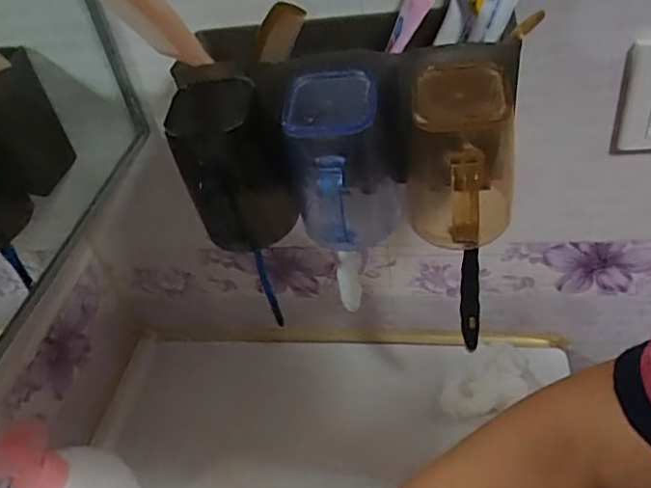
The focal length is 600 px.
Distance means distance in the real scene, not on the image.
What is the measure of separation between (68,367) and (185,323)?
0.465 ft

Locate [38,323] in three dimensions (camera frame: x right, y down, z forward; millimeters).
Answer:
(-261, 72, 552)

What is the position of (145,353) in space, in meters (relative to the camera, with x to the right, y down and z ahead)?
(-0.208, 0.126, 0.700)

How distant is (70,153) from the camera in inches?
21.78

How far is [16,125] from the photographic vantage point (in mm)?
499

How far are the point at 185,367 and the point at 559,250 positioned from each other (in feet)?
1.368

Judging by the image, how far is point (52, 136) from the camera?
0.538 m

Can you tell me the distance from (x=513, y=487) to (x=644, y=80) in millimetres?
292

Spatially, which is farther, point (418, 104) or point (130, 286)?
point (130, 286)

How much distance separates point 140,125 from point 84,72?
60 mm

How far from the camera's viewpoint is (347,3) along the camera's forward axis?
1.529 ft

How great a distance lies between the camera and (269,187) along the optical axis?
1.388 ft

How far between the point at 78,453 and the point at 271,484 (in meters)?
0.179

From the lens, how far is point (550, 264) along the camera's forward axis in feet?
1.849

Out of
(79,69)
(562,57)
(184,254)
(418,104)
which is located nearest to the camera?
(418,104)

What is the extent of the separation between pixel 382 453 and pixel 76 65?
439mm

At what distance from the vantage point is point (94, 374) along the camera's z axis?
2.042ft

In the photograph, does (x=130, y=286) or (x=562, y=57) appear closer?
(x=562, y=57)

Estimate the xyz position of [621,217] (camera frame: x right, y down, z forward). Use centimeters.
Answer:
(25.7, -2.3, 51.8)

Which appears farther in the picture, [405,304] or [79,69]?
[405,304]

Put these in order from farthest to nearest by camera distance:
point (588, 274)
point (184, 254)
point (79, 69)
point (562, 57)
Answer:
point (184, 254) → point (588, 274) → point (79, 69) → point (562, 57)

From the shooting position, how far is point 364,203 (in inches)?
16.30

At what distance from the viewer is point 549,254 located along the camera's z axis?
1.823 ft
